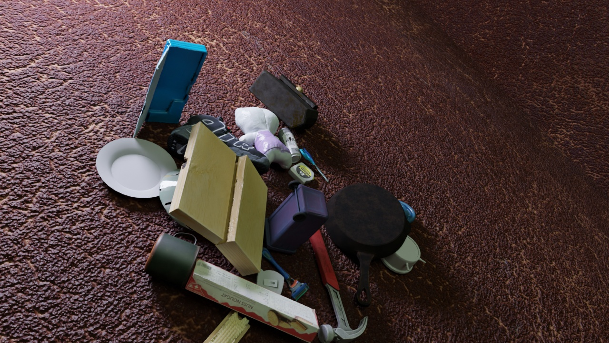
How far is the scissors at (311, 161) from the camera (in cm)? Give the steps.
Opposite edges: (300, 148), (328, 181)
Physical span across the line of sight ≈ 12.7 cm
Apparent span = √((328 - 300)² + (181 - 148)²) = 43 px
Focal length ≈ 440 px
Depth = focal length · physical span / apparent span = 440 · 12.7 / 43 = 130.0 cm
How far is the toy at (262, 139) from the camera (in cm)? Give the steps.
Opposite edges: (262, 108), (284, 168)
Physical span across the line of sight ≈ 17.8 cm
Apparent span = √((284 - 262)² + (168 - 108)²) = 64 px
Depth = focal length · physical span / apparent span = 440 · 17.8 / 64 = 122.4 cm
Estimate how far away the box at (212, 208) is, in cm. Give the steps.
Opposite edges: (197, 123), (256, 273)
Physical span across the line of sight ≈ 34.7 cm
Apparent span = √((256 - 197)² + (273 - 123)²) = 161 px
Depth = focal length · physical span / apparent span = 440 · 34.7 / 161 = 94.8 cm
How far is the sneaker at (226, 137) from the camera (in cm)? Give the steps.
Opposite edges: (167, 143), (270, 163)
Physical span across the line of sight ≈ 26.6 cm
Apparent span = √((270 - 167)² + (163 - 143)²) = 105 px
Depth = focal length · physical span / apparent span = 440 · 26.6 / 105 = 111.5 cm
